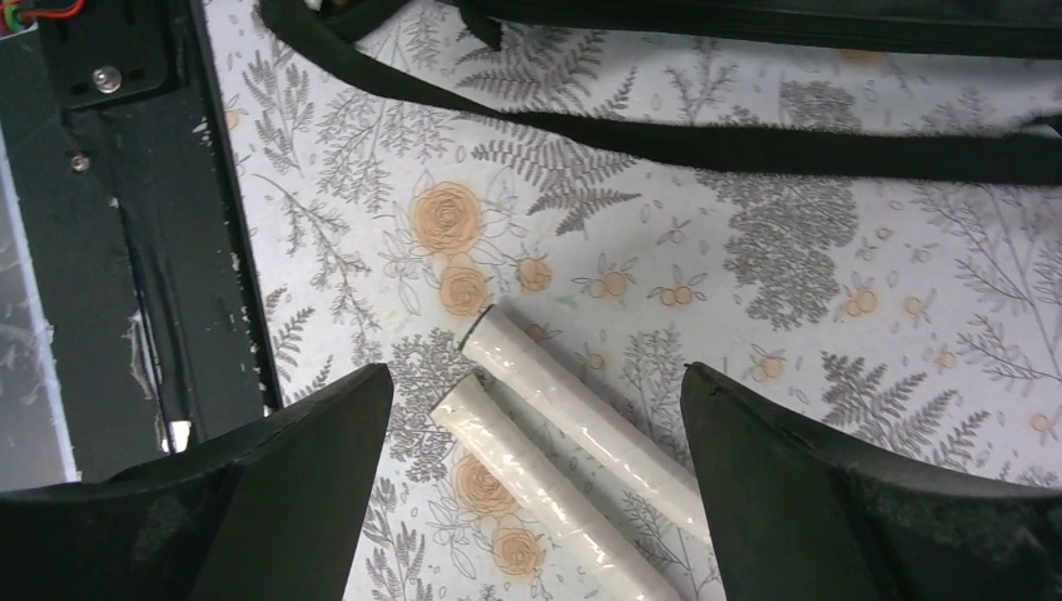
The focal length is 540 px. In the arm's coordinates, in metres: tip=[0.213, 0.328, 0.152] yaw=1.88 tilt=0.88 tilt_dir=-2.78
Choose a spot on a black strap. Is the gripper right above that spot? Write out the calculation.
Black strap: pixel (1012, 159)
Going straight down, the gripper lands at: (554, 342)
Offset right in the image ≈ 0.240 m
Offset up in the image ≈ 0.093 m
Image right, in the arm's axes = (cos(yaw), sin(yaw)) = (cos(1.88), sin(1.88)) = (-0.304, 0.953)
Image up, in the arm's axes = (-sin(yaw), cos(yaw)) = (-0.953, -0.304)
Move = offset right * image right + offset up * image up = 0.240 * (-0.304, 0.953) + 0.093 * (-0.953, -0.304) = (-0.162, 0.200) m
Goal = tip + move = (0.213, 0.328) + (-0.162, 0.200) = (0.051, 0.528) m
Length of the move = sqrt((-0.162)^2 + 0.200^2) = 0.257 m
Lined up (within 0.02 m)? 0.257 >= 0.02, so no
